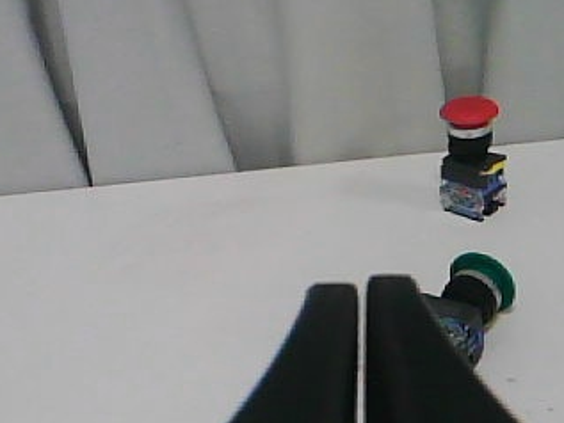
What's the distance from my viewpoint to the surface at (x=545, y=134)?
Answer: 0.665 m.
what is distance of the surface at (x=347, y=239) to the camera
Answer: 0.581 m.
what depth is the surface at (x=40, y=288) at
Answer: 0.591 m.
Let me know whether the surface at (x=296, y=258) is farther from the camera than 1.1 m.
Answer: No.
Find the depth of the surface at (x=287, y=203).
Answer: 0.635 m.
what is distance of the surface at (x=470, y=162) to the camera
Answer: 0.558 m.
